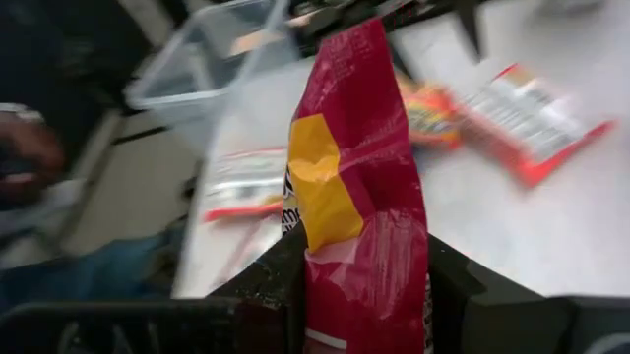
How far from the camera would you say the surface at column 344, row 126 is? Round it. Answer in a sentence.
=> The picture puts the surface at column 344, row 126 at a depth of 8 cm.
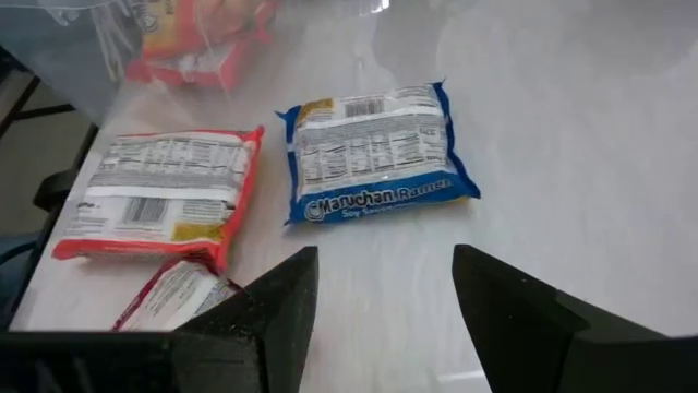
How far from the camera would you say the red-and-white packet seen at column 165, row 197 is? Round it. Answer in a sentence.
=> The picture puts the red-and-white packet seen at column 165, row 197 at a depth of 25 cm.
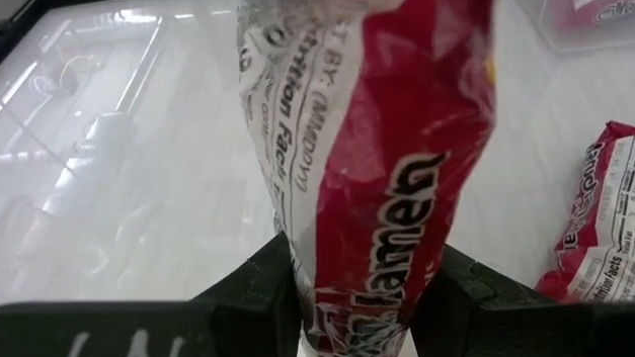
How far from the camera would you say the surface at column 585, row 269 is? Round it. Answer in a sentence.
=> The picture puts the surface at column 585, row 269 at a depth of 14 cm.
